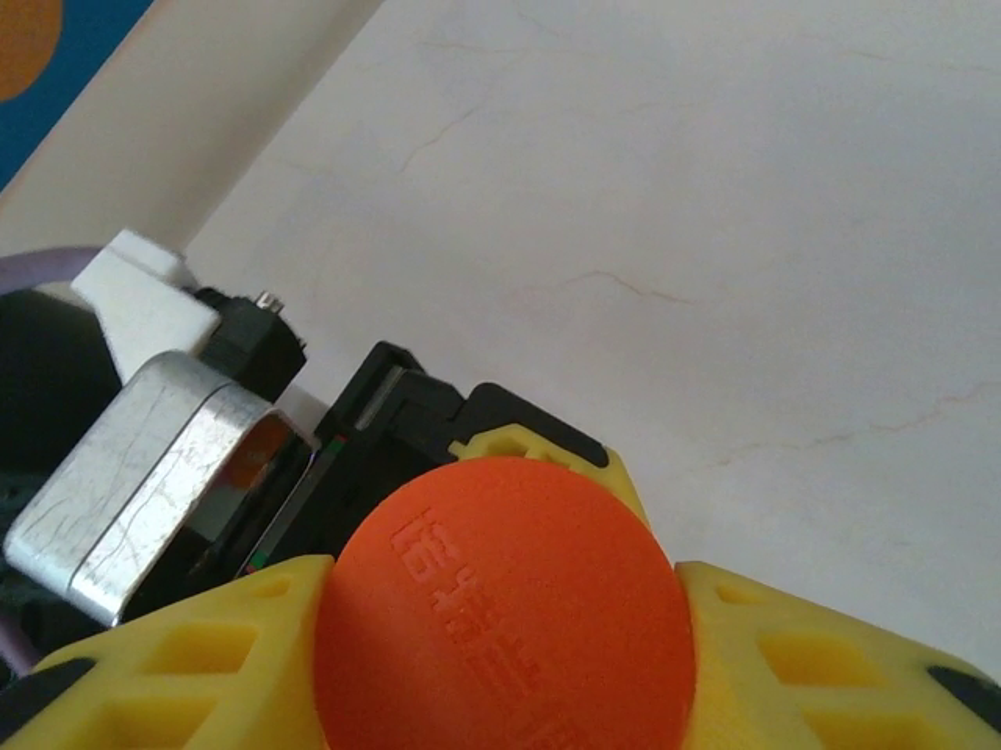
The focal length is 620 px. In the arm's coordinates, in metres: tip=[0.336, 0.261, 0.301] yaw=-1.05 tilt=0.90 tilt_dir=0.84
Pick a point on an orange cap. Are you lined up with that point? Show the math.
Orange cap: at (505, 610)
Spot straight below the gripper: (506, 594)
Error right in the image ≈ 0.007 m
Error up in the image ≈ -0.002 m
Image right, in the arm's axes = (cos(yaw), sin(yaw)) = (cos(-1.05), sin(-1.05)) = (0.498, -0.867)
Image up, in the arm's axes = (-sin(yaw), cos(yaw)) = (0.867, 0.498)
Move = error right × image right + error up × image up = 0.007 × (0.498, -0.867) + (-0.002) × (0.867, 0.498) = (0.002, -0.007) m
Goal = tip + move = (0.336, 0.261) + (0.002, -0.007) = (0.338, 0.254) m
Length of the move = √(0.002² + (-0.007)²) = 0.007 m
Lined up (within 0.02 m)? 0.007 < 0.02, so yes
